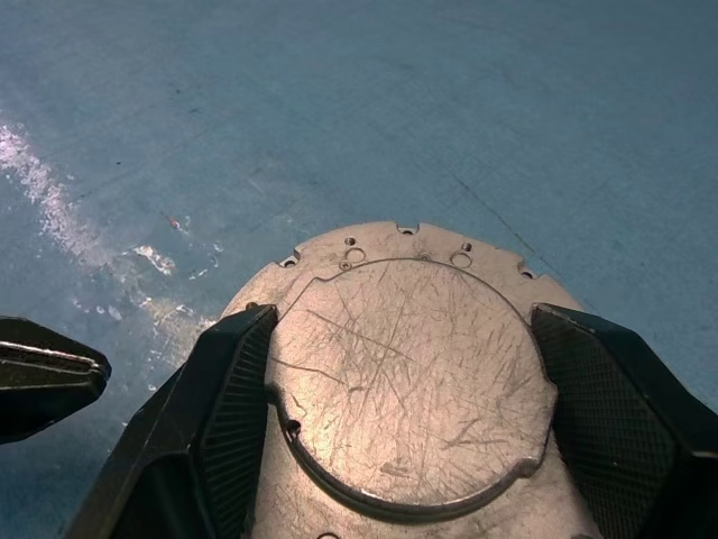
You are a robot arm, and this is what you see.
**Question:** Does the spot at (592, 110) or the spot at (498, 319) sit farther from the camera?
[A] the spot at (498, 319) [B] the spot at (592, 110)
**Answer:** [B]

**Question:** Which is the far one, the lid at (410, 371) or the spot at (484, 62)?
[A] the lid at (410, 371) [B] the spot at (484, 62)
**Answer:** [B]

**Question:** Next: the spot at (498, 183) or the spot at (468, 484), which is closer to the camera?
[A] the spot at (498, 183) [B] the spot at (468, 484)
**Answer:** [B]

